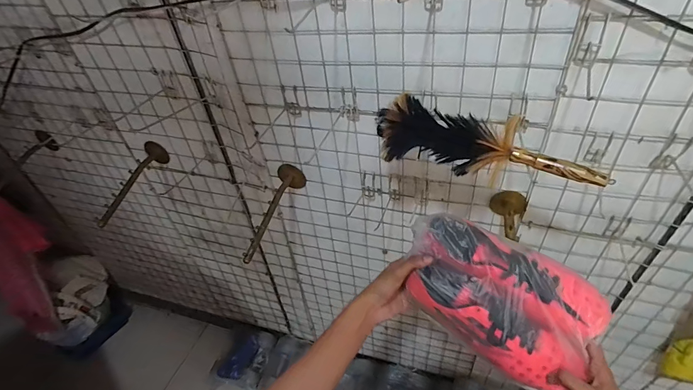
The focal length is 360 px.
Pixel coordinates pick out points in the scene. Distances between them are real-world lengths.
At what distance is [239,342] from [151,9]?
1.33 m

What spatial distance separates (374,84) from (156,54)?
485mm

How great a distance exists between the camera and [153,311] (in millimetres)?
1813

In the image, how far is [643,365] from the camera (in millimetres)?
977

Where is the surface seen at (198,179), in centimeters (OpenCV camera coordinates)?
(-42.6, -4.4, 104.4)

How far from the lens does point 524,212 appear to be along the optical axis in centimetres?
75.7

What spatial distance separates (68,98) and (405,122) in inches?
37.27

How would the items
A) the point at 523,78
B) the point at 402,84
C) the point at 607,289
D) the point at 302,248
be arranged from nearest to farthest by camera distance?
1. the point at 523,78
2. the point at 402,84
3. the point at 607,289
4. the point at 302,248

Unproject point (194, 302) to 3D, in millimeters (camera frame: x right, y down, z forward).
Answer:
(-715, 506, 1702)

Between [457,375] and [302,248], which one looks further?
[457,375]

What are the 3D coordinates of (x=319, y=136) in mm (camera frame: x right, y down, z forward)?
(-59, -127, 796)

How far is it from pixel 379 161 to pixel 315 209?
26.4 centimetres

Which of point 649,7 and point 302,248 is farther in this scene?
point 302,248

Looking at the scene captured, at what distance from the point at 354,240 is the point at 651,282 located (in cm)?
67.3

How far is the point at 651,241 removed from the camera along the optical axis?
705mm

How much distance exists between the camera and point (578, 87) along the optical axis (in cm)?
56.3

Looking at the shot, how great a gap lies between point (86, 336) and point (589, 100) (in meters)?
2.15

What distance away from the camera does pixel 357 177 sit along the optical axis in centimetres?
84.2

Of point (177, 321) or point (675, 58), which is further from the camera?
point (177, 321)

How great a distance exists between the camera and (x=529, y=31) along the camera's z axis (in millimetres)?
533

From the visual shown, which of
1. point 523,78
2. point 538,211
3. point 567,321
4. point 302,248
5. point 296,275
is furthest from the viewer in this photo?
point 296,275

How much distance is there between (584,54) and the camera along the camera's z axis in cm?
53.0

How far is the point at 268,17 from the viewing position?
2.111 feet
